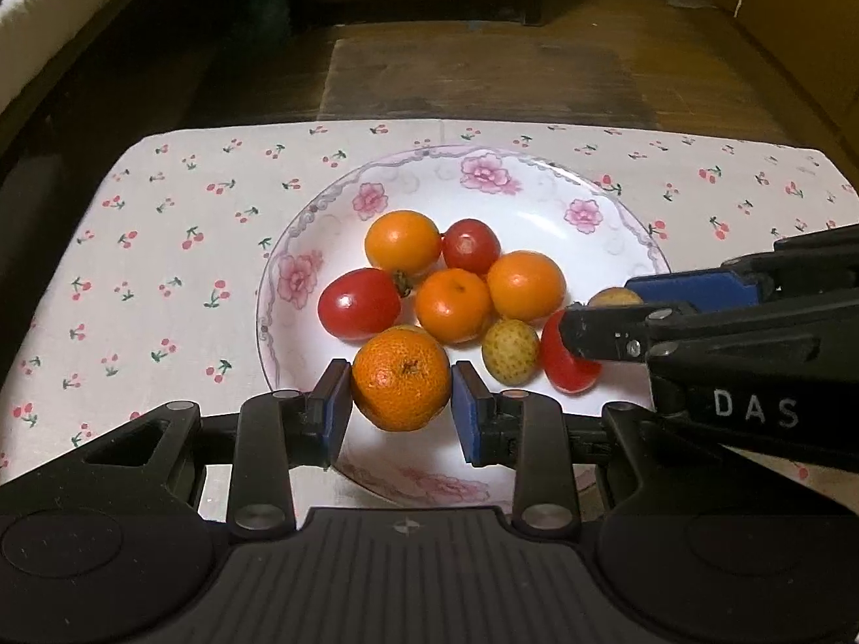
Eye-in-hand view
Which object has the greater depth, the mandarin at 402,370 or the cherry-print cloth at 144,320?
the cherry-print cloth
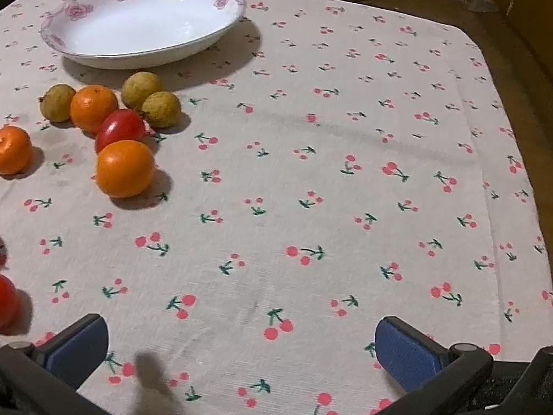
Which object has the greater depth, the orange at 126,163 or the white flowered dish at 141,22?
the white flowered dish
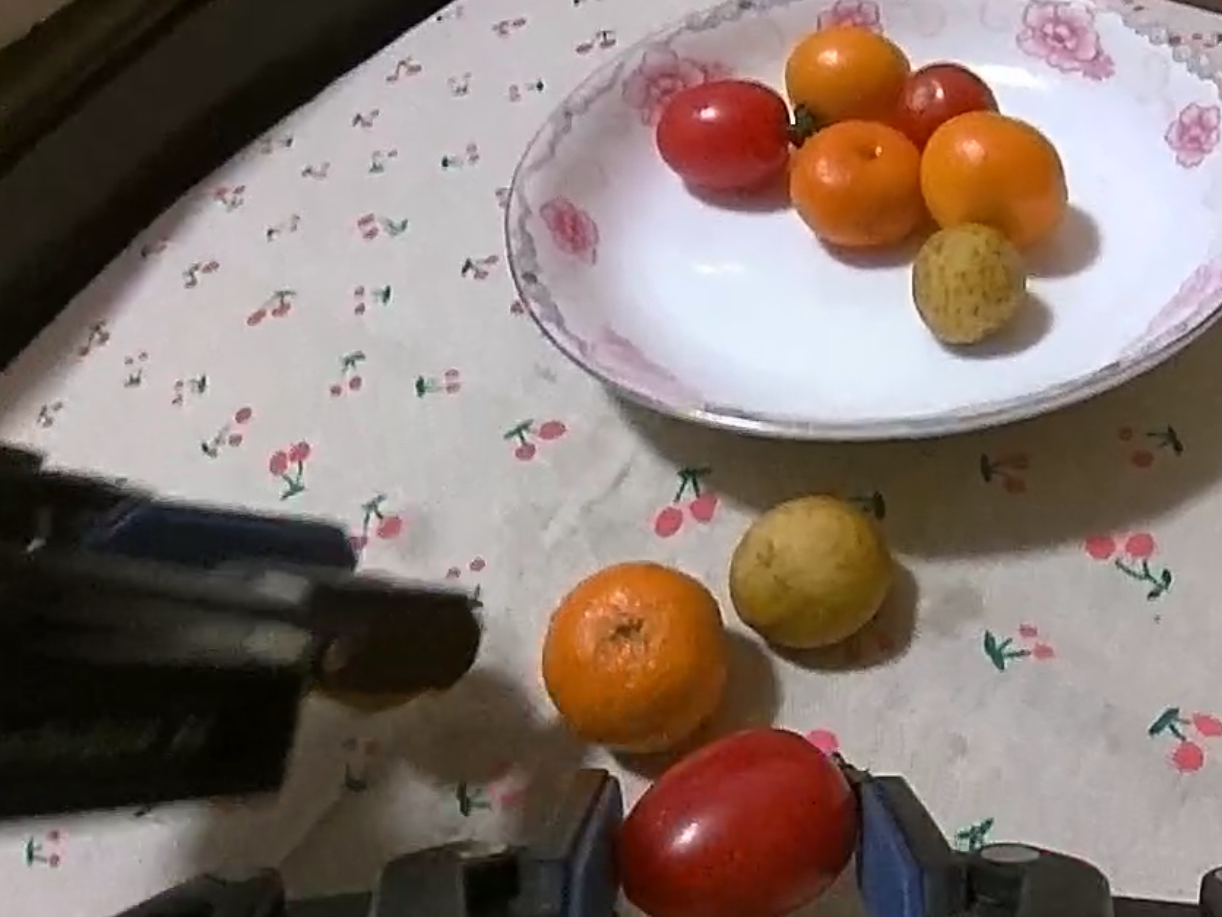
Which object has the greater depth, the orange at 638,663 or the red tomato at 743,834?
the orange
